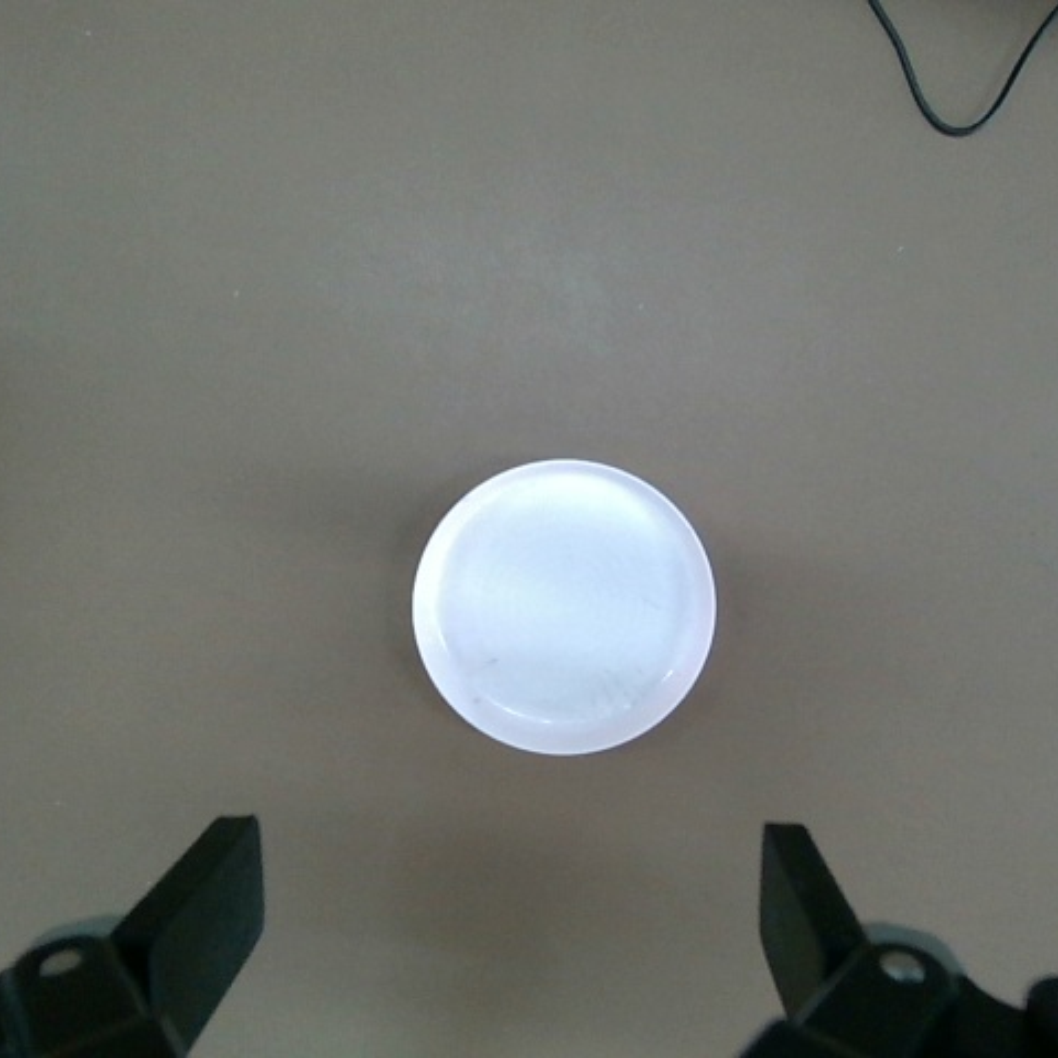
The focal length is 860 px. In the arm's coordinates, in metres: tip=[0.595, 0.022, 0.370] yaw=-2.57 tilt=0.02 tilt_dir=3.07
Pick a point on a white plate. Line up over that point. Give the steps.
White plate: at (563, 583)
Going straight down, the gripper lands at: (542, 552)
Offset right in the picture ~ 0.012 m
Offset up in the picture ~ -0.020 m
Picture right, in the arm's axes = (cos(yaw), sin(yaw)) = (cos(-2.57), sin(-2.57)) = (-0.841, -0.541)
Picture up, in the arm's axes = (-sin(yaw), cos(yaw)) = (0.541, -0.841)
Move = offset right * picture right + offset up * picture up = 0.012 * (-0.841, -0.541) + (-0.020) * (0.541, -0.841) = (-0.021, 0.010) m
New position = tip + move = (0.595, 0.022) + (-0.021, 0.010) = (0.574, 0.032) m
Length of the move = sqrt((-0.021)**2 + 0.010**2) = 0.023 m
Lined up already (within 0.02 m)? 0.023 >= 0.02, so no
